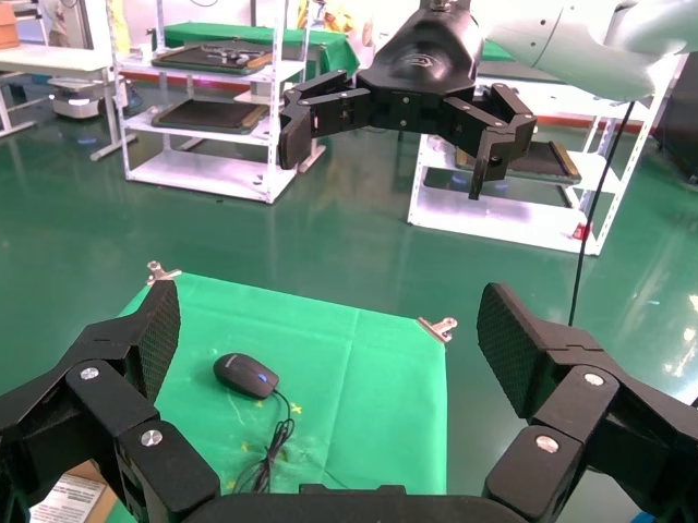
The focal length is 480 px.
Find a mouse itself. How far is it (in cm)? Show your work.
Pixel: (242, 373)
Opposite edges: (236, 391), (253, 359)
Span in pixels = √((253 - 236)² + (391 - 359)²) = 36 px
Physical span ≈ 5.4 cm
Depth = focal length · physical span / span in pixels = 480 · 5.4 / 36 = 72.0 cm
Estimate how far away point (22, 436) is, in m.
0.093
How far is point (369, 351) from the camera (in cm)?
82.0
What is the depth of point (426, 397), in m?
0.743
